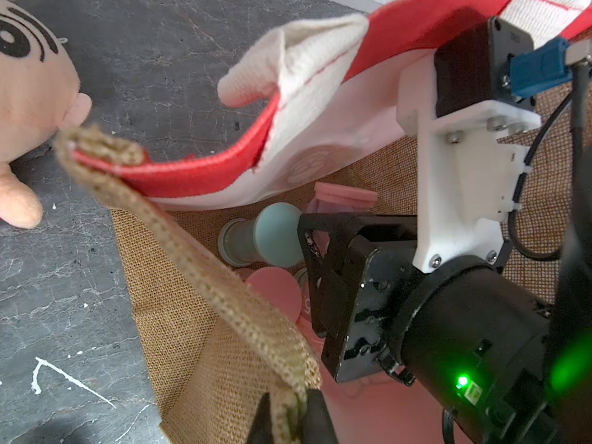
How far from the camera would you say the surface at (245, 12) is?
approximately 14.0 in
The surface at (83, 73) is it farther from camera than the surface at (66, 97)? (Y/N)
Y
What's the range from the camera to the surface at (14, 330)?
approximately 9.2 in
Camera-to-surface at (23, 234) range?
approximately 9.6 in
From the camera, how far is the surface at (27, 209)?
approximately 8.3 in
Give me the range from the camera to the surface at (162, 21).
approximately 12.4 in
